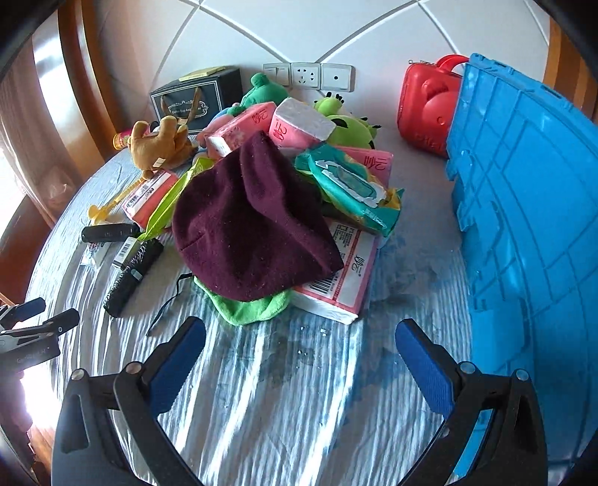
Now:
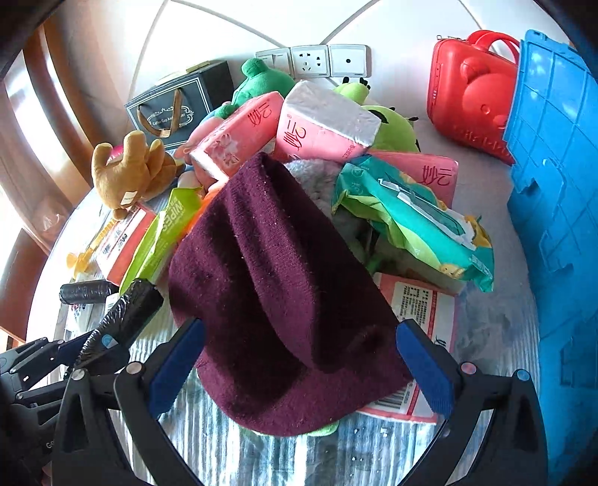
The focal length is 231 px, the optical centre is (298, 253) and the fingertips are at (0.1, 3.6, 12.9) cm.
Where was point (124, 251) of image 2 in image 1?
[150, 200]
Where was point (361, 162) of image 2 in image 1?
[316, 150]
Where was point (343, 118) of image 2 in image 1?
[309, 123]
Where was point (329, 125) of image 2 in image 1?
[300, 127]
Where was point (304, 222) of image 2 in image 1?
[287, 174]
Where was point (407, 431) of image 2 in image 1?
[342, 336]
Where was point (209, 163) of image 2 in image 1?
[224, 144]
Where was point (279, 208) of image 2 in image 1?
[271, 163]
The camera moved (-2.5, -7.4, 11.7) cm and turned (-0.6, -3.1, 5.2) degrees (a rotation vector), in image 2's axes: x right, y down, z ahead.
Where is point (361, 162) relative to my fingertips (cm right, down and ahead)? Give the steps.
In image 1: (316, 150)
Lens distortion: too large to triangulate
Estimated depth ~ 18.5 cm
Right of the camera ~ 5.5 cm
Down from the camera ~ -7.9 cm
From the fingertips = (right, down, depth) - fingertips = (5.5, -7.9, 18.5) - (0.1, 3.6, 12.9) = (5.4, -11.5, 5.6) cm
Between the fingers? no
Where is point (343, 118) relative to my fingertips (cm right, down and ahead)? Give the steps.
In image 1: (309, 123)
Lens distortion: too large to triangulate
Estimated depth ~ 17.9 cm
Right of the camera ~ 4.0 cm
Down from the camera ~ -12.2 cm
From the fingertips = (right, down, depth) - fingertips = (4.0, -12.2, 17.9) - (0.1, 3.6, 12.9) = (3.9, -15.8, 5.0) cm
Between the fingers? no
